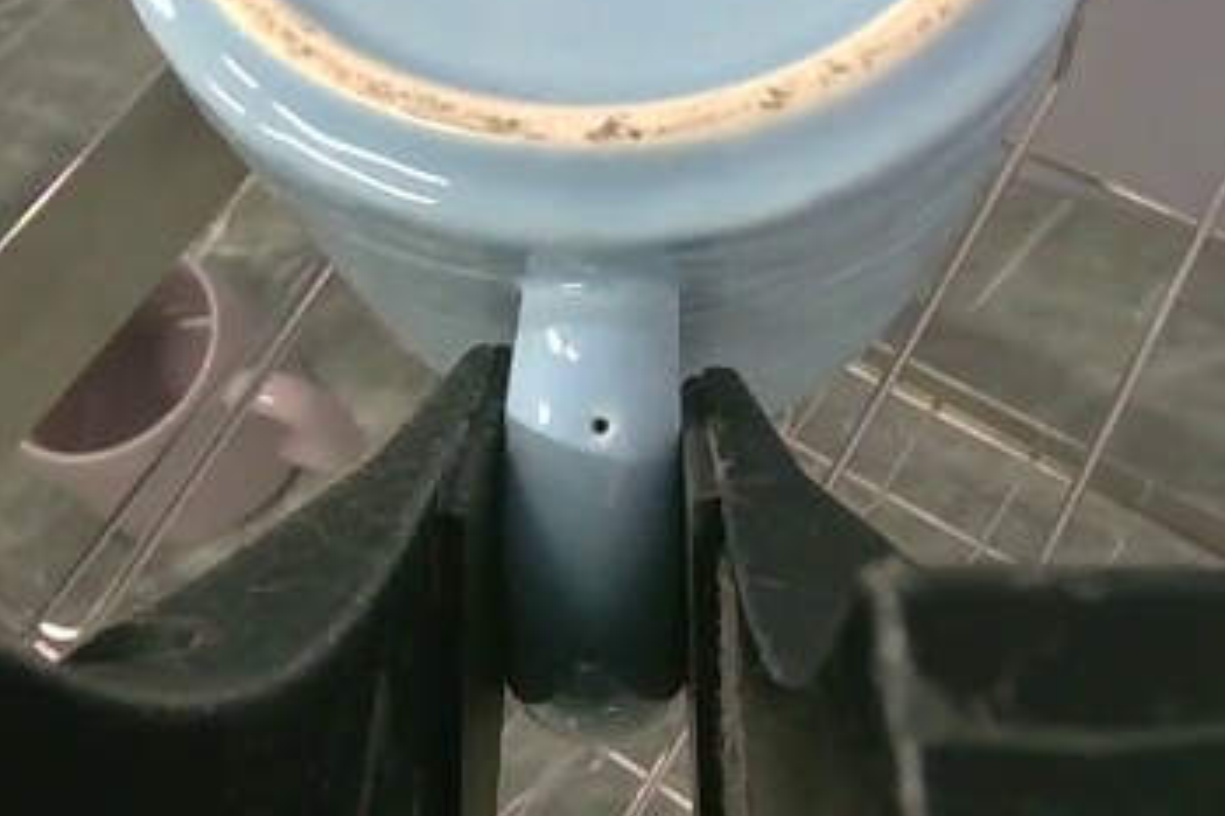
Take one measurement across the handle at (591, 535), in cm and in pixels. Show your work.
Physical span ~ 4.2 cm
Endpoints: (591, 271), (591, 737)
Span in pixels = 737 - 271 = 466 px
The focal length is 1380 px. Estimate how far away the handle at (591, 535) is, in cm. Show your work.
Depth = focal length * physical span / span in pixels = 1380 * 4.2 / 466 = 12.4 cm
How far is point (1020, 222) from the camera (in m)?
0.58
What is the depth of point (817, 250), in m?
0.13
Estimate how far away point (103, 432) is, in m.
0.52
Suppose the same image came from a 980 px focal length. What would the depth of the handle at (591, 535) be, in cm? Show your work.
Depth = focal length * physical span / span in pixels = 980 * 4.2 / 466 = 8.8 cm
